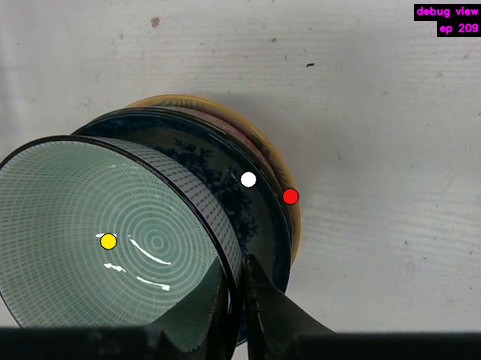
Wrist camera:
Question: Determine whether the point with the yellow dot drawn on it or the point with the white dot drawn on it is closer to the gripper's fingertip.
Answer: Nearer: the point with the white dot drawn on it

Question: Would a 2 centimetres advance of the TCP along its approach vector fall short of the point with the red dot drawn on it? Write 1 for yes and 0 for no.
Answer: 1

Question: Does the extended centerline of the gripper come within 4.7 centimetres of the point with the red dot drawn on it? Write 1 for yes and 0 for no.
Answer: 1

